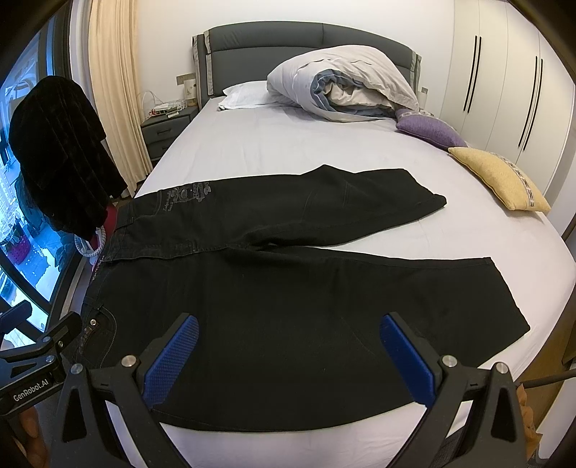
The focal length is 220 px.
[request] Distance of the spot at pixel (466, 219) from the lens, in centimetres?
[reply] 35.5
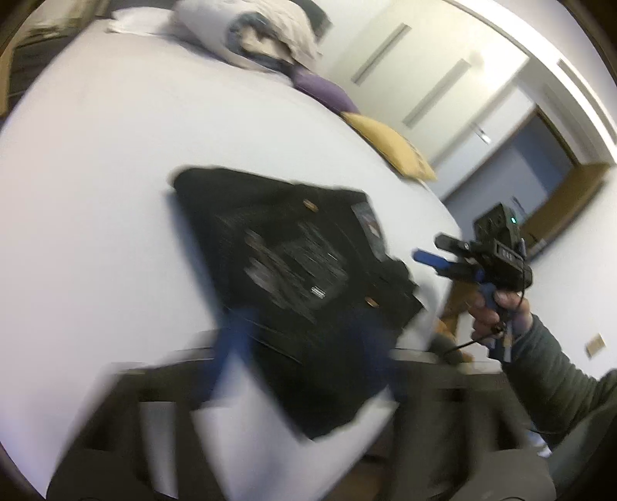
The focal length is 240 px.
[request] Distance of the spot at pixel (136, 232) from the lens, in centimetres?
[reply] 17.3
